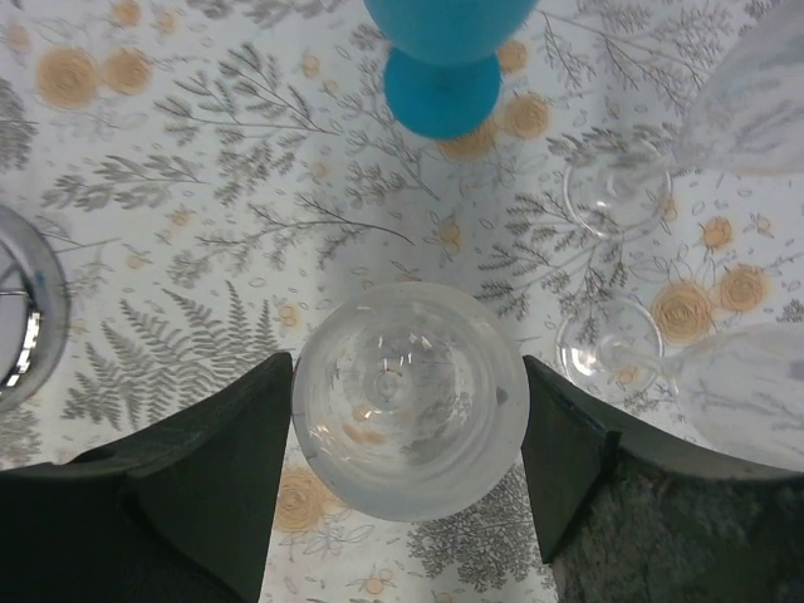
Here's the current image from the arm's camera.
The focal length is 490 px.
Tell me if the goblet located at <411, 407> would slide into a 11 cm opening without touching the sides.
yes

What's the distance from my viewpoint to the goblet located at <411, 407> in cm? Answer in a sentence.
The goblet located at <411, 407> sits about 13.3 cm away.

